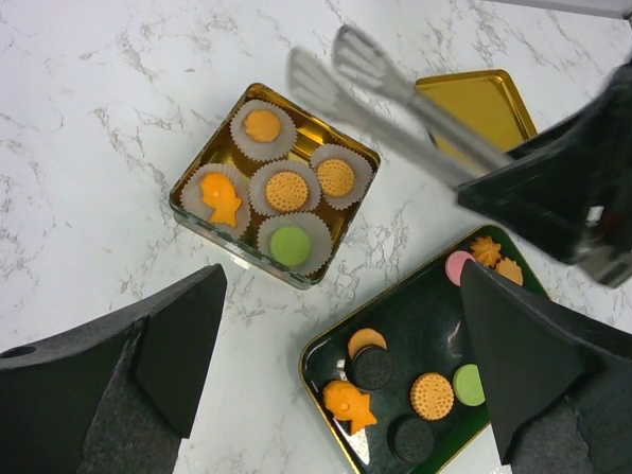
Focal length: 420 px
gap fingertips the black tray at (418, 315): 35.8 centimeters
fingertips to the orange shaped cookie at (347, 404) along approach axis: 4.2 centimeters
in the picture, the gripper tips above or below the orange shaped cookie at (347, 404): Above
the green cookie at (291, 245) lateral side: Left
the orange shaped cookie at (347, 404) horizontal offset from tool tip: Right by 0.4 centimeters
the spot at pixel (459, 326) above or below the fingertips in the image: Below
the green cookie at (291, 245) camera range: 45.4 centimeters
